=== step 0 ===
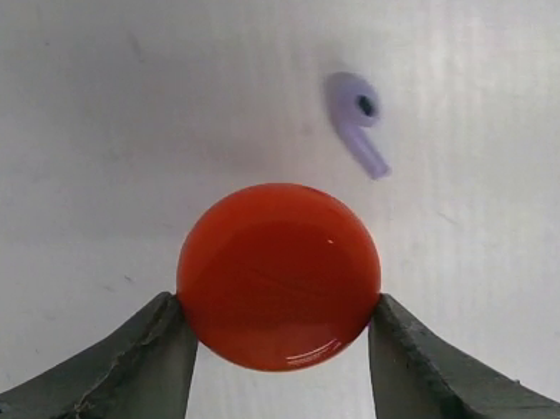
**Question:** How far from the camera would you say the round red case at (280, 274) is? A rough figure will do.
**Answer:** 13 cm

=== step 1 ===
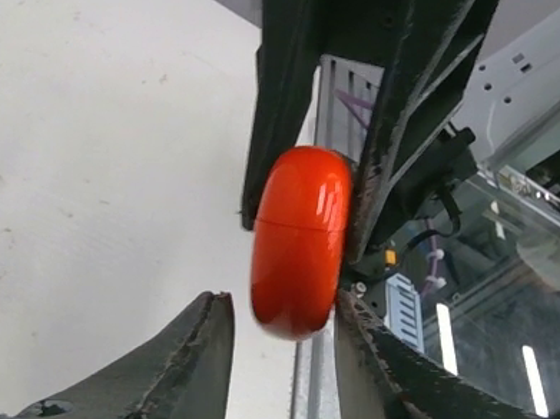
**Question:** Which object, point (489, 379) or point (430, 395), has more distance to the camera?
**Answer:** Point (489, 379)

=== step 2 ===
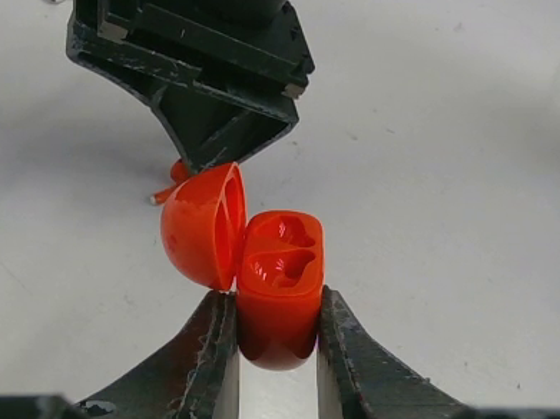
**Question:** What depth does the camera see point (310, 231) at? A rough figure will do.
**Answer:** 15 cm

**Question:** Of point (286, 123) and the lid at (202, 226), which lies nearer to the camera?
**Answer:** The lid at (202, 226)

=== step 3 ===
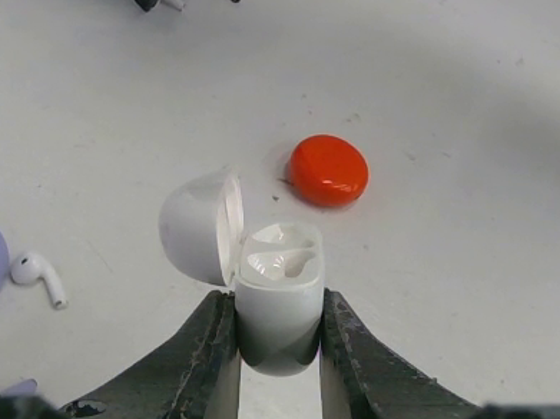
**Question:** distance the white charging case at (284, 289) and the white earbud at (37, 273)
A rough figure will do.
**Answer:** 18 cm

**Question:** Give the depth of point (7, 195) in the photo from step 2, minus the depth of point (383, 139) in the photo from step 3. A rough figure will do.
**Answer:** -11 cm

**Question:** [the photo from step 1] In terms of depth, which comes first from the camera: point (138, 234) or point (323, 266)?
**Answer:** Point (323, 266)

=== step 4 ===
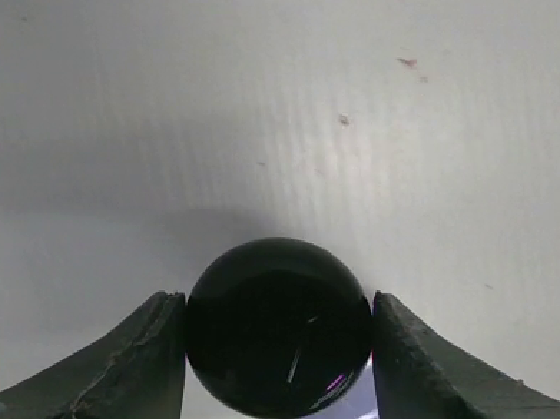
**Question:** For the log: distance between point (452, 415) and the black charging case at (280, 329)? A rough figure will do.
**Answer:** 6 cm

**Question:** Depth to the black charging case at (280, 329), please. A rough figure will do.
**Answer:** 13 cm

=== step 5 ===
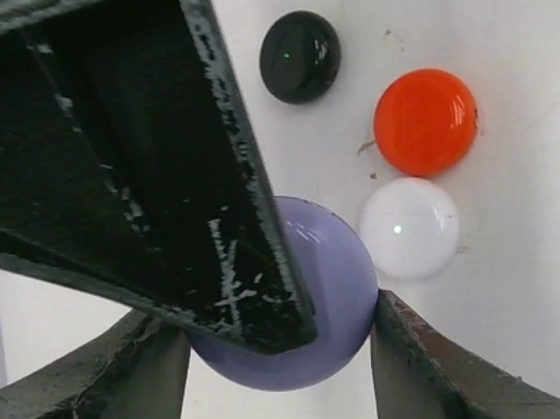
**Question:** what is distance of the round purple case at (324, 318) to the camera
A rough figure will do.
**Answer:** 13 cm

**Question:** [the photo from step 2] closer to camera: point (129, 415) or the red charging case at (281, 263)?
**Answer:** Point (129, 415)

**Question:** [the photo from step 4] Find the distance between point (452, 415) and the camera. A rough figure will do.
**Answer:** 7 cm

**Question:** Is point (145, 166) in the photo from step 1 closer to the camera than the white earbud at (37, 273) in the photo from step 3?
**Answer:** No

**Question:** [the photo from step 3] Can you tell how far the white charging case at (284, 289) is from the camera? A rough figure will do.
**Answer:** 12 cm

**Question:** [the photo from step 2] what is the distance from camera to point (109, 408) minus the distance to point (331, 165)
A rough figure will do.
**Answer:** -28 cm

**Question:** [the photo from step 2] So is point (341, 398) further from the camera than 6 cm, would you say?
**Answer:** Yes

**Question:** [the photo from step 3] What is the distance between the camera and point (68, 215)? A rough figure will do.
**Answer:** 29 cm

